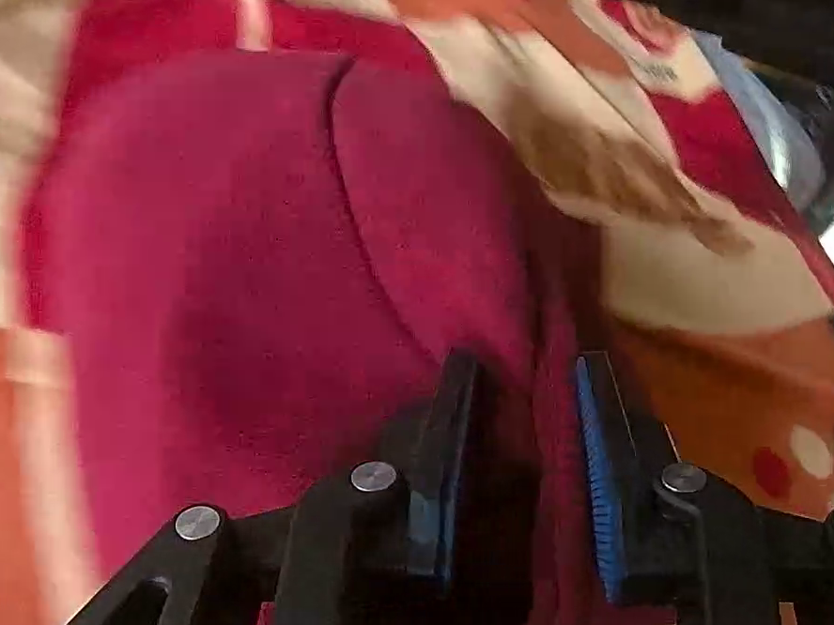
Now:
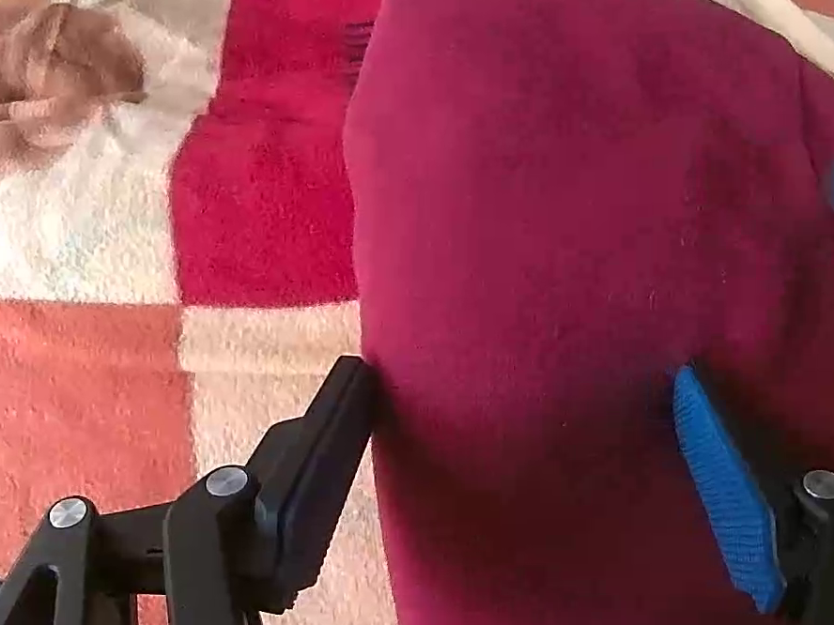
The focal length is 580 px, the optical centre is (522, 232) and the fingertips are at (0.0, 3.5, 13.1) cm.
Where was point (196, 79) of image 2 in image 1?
[31, 119]
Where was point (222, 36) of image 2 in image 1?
[55, 78]
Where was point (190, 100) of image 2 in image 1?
[25, 140]
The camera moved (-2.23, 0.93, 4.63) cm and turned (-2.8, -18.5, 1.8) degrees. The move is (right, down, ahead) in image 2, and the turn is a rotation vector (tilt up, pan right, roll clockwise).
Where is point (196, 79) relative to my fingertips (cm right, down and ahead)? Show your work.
Same point in image 1: (31, 119)
Lens distortion: too large to triangulate
Estimated depth ≈ 25.5 cm
Right of the camera ≈ -16.6 cm
Down from the camera ≈ -7.8 cm
Offset = (right, down, depth) − fingertips = (-16.6, -7.8, 25.5) − (0.0, 3.5, 13.1) = (-16.6, -11.3, 12.4) cm
Between the fingers? no
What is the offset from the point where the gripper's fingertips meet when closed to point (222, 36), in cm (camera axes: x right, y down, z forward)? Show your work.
Same point in image 1: (55, 78)
Lens distortion: too large to triangulate
Estimated depth ≈ 27.0 cm
Right of the camera ≈ -16.2 cm
Down from the camera ≈ -10.6 cm
Offset = (right, down, depth) − fingertips = (-16.2, -10.6, 27.0) − (0.0, 3.5, 13.1) = (-16.2, -14.1, 13.9) cm
Between the fingers? no
